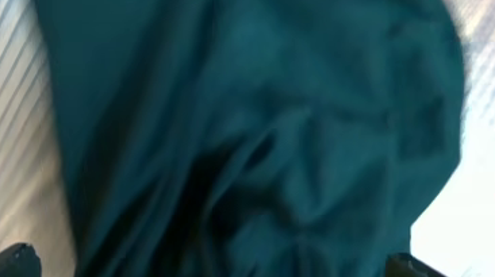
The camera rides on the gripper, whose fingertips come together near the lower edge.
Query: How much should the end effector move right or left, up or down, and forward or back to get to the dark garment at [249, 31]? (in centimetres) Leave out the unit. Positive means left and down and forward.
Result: [-2.1, -0.2, +18.0]
